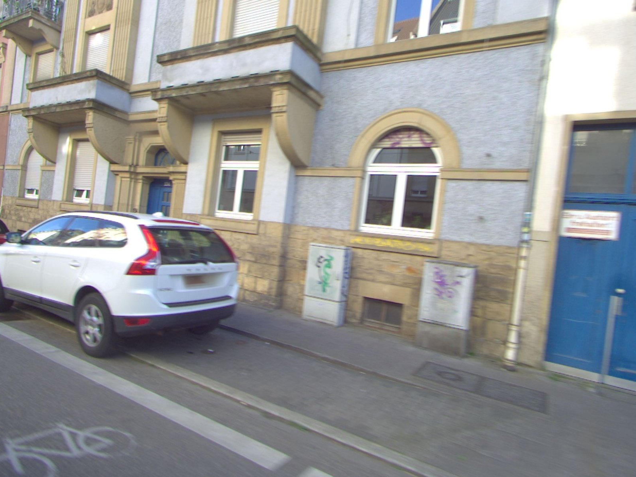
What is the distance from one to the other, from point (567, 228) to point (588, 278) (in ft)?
2.53

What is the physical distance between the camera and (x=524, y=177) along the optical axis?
6135 mm

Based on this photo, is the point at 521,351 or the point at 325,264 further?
the point at 325,264

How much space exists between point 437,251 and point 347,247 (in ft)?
5.20

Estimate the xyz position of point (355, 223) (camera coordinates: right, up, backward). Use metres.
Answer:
(0.71, 0.26, -7.54)

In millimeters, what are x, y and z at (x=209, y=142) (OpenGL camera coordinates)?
(-2574, 2185, -9317)

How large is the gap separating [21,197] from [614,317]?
59.1ft

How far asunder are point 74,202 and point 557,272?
13287mm

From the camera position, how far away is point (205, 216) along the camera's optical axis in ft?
30.1

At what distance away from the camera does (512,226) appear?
621 cm

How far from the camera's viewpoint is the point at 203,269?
4754 mm

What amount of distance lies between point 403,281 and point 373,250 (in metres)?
0.78

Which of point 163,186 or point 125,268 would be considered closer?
point 125,268

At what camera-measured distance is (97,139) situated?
10.6 meters

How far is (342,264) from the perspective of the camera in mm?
7126

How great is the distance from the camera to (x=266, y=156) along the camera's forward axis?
8.42 m

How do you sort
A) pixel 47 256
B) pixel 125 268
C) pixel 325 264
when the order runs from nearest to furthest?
pixel 125 268 → pixel 47 256 → pixel 325 264

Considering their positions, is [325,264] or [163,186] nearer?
[325,264]

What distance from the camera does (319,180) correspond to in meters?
8.01

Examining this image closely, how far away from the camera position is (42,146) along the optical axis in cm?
1247

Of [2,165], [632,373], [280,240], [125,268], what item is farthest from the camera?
[2,165]

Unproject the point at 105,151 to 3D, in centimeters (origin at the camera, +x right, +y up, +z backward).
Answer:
(-589, 231, -1083)

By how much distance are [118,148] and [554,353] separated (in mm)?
11432
